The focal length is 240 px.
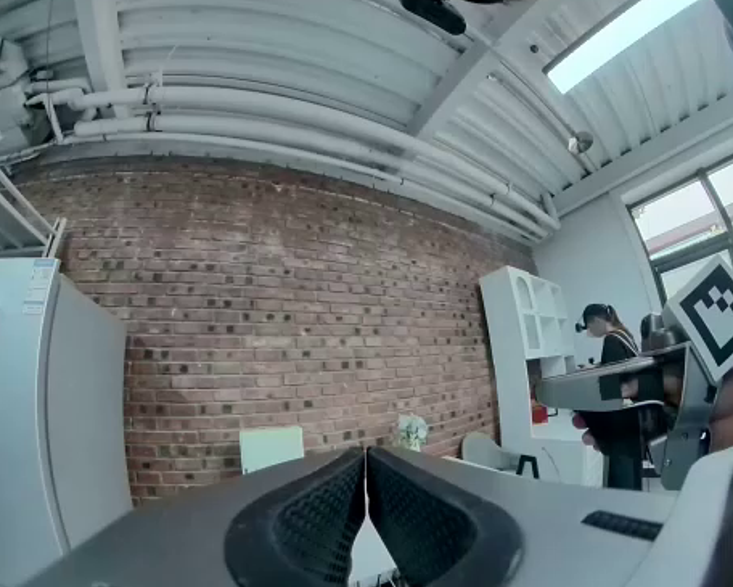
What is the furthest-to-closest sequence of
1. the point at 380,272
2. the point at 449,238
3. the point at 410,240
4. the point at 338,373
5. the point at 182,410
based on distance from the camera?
the point at 449,238
the point at 410,240
the point at 380,272
the point at 338,373
the point at 182,410

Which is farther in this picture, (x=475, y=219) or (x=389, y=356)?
(x=475, y=219)

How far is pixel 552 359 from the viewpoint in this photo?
1.721 meters

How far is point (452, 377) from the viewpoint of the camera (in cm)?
143.9

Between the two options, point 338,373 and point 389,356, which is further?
point 389,356

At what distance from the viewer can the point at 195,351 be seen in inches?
34.60

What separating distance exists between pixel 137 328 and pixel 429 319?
5.113 ft

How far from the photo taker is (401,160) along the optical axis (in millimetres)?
1492

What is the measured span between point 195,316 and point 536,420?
221.1cm

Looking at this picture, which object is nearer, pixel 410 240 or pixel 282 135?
pixel 282 135

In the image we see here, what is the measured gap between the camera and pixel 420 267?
162.1 cm

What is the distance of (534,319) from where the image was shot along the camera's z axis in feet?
5.143

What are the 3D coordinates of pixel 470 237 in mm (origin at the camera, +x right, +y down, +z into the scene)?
(892, -501, 2031)

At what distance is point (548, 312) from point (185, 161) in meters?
2.777

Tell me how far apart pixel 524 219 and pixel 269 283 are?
7.585 feet

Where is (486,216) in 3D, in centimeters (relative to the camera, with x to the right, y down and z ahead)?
(104.4, -69.8, 202.0)

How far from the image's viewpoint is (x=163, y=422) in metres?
0.716

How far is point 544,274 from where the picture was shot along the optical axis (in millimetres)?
2484

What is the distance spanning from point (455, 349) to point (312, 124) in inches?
64.63

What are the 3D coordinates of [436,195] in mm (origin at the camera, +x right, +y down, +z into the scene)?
(516, -738, 1756)

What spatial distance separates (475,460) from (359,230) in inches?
62.76

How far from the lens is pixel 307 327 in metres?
1.144

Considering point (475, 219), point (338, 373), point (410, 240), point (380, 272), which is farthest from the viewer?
point (475, 219)
